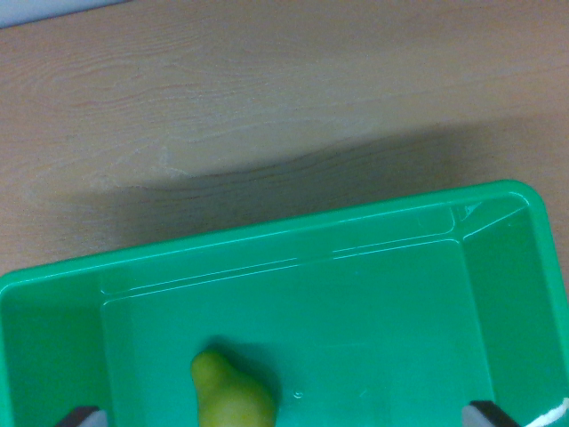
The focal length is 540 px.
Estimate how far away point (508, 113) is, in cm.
50.9
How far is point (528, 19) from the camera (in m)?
0.52
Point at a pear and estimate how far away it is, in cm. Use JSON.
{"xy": [230, 396], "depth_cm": 44.2}
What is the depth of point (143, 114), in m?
0.54
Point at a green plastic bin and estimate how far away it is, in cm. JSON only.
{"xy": [293, 233], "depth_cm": 38.5}
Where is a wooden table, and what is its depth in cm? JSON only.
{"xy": [222, 98], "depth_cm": 53.3}
